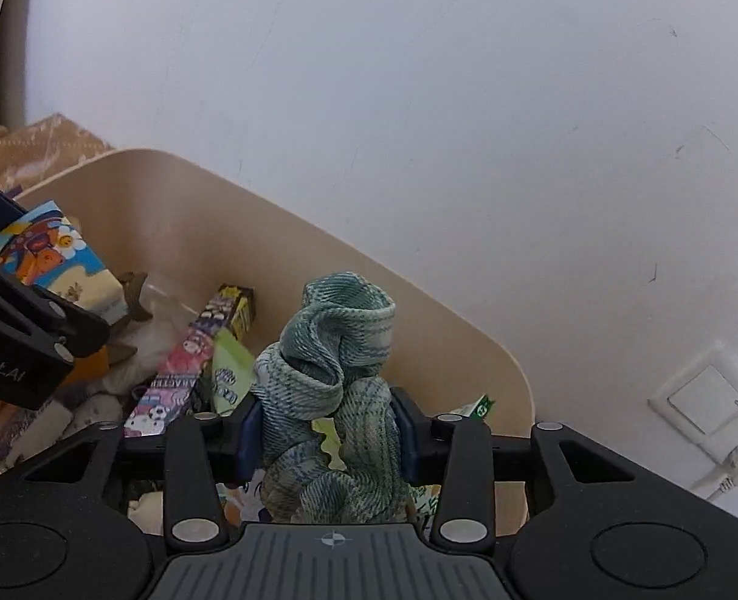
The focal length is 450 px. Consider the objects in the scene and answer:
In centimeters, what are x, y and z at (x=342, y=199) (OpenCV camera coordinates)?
(-1.9, -7.3, 32.3)

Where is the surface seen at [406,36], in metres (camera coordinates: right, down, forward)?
(0.025, -0.161, 0.241)

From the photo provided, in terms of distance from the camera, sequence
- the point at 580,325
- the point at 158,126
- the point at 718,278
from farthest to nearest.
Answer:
the point at 158,126 > the point at 580,325 > the point at 718,278

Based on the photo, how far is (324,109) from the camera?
289 millimetres

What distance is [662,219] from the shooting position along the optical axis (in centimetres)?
23.8

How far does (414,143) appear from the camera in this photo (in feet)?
0.92

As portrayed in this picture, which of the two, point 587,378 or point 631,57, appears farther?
point 587,378

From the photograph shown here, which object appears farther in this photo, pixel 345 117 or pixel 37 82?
pixel 37 82

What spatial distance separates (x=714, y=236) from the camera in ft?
0.74

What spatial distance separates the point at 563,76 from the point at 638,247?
0.12 metres

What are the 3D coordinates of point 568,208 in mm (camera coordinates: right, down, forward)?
(127, -57, 263)

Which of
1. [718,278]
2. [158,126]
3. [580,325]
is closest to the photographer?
[718,278]

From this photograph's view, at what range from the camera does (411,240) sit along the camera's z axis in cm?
31.9

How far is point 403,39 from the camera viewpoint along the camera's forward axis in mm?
243

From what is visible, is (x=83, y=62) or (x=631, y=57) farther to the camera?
(x=83, y=62)

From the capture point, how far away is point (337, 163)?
309 millimetres

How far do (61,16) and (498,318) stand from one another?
506 mm

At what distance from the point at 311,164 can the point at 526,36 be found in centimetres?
17.5

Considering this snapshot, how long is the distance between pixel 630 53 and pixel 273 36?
0.23 m

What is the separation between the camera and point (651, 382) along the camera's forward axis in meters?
0.29

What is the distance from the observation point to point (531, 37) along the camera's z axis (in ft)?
0.70

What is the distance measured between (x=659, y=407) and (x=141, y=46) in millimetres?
506

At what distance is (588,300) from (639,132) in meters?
0.12
